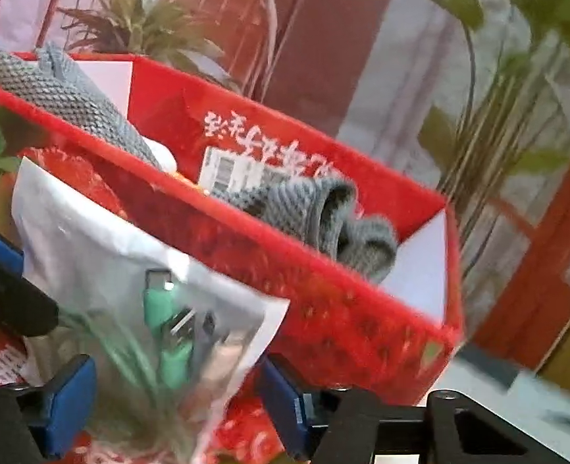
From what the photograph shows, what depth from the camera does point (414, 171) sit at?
24.72 inches

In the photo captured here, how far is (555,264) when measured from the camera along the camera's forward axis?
1.913ft

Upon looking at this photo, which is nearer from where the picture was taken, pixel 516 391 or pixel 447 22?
pixel 516 391

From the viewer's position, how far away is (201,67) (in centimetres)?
68.7

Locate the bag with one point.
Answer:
[150,315]

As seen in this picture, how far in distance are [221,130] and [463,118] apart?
13.06 inches

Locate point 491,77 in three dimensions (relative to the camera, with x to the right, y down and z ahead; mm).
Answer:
(268, -191, 564)

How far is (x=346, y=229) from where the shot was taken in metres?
0.199

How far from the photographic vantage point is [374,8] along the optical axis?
0.589 meters

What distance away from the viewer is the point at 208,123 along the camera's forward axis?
0.432 meters

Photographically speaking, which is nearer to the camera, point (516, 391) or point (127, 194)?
point (127, 194)

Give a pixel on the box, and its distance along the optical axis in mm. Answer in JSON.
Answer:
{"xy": [334, 308], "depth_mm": 180}

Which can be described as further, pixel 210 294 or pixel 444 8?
pixel 444 8

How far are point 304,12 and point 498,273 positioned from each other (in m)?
0.427

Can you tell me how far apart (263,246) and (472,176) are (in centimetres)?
49.6

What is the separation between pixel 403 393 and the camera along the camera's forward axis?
179 millimetres

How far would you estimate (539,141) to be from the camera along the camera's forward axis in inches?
22.05

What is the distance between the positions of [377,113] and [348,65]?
73 millimetres

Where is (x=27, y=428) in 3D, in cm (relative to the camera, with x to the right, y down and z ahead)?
(-4.1, 3.3, 6.8)

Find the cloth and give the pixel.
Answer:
(347, 223)
